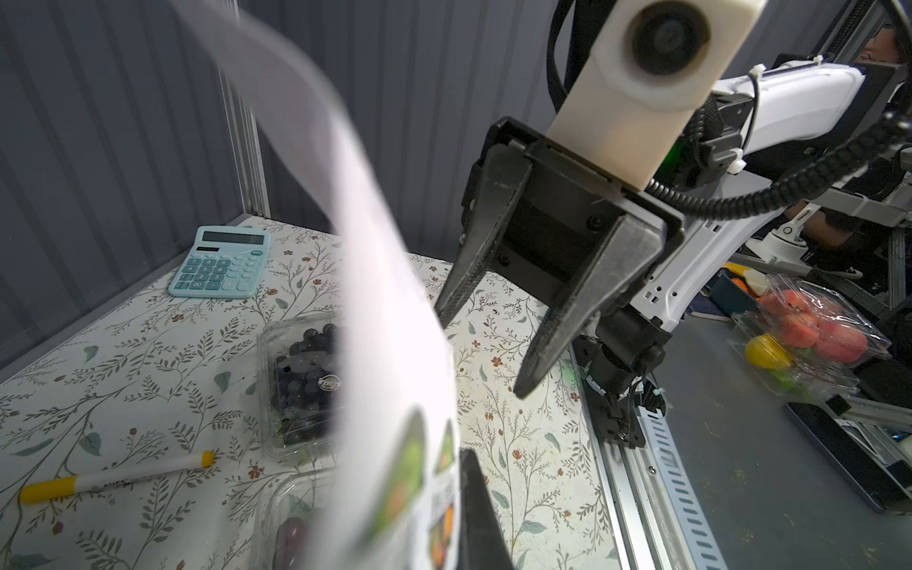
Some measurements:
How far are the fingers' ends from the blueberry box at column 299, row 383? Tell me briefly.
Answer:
I'd put it at 32.6 cm.
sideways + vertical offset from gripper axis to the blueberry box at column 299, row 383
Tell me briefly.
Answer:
You'd move 17.7 cm to the left and 17.0 cm down.
